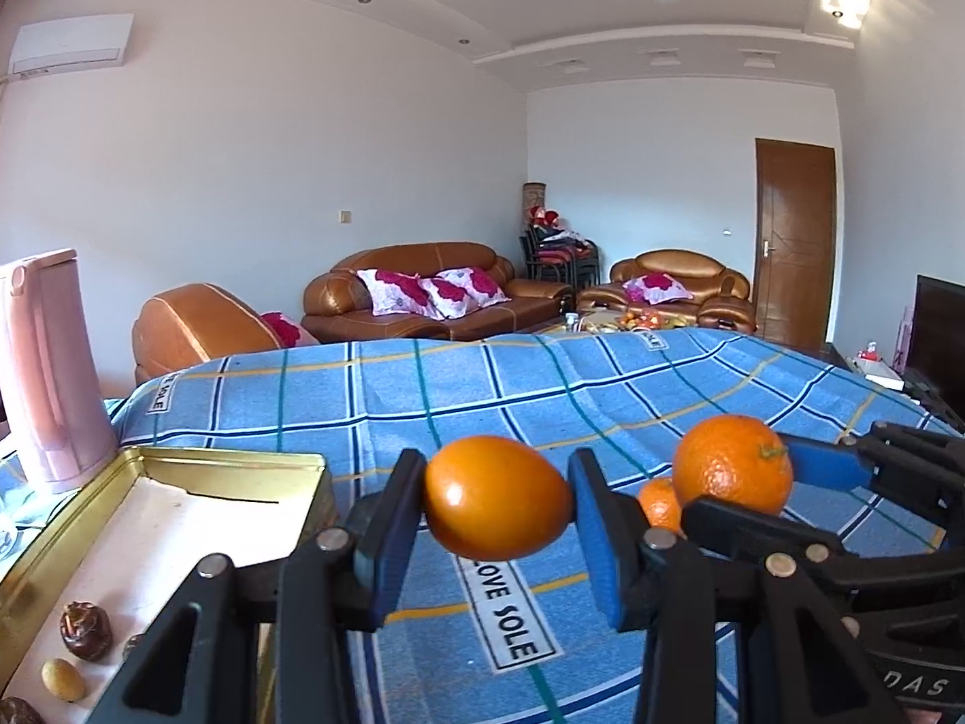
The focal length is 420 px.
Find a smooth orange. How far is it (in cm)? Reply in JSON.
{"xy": [499, 502], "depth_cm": 9.5}
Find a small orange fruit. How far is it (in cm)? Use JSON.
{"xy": [733, 459], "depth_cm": 11.4}
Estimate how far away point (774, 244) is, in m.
3.38
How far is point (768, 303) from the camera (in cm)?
354.0
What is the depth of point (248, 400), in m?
0.38
